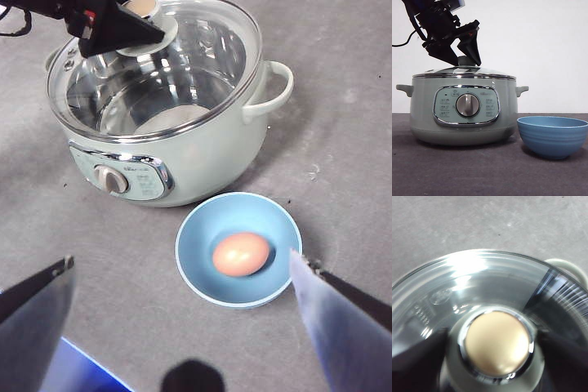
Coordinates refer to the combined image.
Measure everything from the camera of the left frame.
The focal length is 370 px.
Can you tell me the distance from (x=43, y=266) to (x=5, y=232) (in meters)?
0.08

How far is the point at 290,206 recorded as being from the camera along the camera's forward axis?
0.43 meters

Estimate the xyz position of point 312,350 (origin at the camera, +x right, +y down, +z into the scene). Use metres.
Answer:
(0.107, 0.142, 0.344)

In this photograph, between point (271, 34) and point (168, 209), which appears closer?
point (168, 209)

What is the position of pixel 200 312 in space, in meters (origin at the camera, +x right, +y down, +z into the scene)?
(0.005, 0.120, 0.379)

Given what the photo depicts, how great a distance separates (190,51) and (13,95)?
1.162 feet

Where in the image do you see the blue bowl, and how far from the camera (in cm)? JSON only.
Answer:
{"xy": [196, 278], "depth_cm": 36.4}

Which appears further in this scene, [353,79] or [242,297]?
[353,79]

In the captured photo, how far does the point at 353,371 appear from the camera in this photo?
0.10m

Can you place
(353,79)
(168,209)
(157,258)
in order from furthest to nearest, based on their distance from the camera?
(353,79)
(168,209)
(157,258)

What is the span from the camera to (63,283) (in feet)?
0.38

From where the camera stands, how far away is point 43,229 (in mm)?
470

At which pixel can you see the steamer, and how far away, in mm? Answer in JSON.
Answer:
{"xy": [196, 156], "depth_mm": 365}

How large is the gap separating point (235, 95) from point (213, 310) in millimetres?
215

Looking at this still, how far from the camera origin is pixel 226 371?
34.5 centimetres

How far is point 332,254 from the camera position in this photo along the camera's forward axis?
391mm

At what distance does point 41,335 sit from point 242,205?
30.5 cm

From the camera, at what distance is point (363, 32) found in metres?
0.57

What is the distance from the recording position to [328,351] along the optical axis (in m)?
0.11

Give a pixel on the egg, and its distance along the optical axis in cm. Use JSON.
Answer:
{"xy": [239, 254], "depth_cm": 36.6}
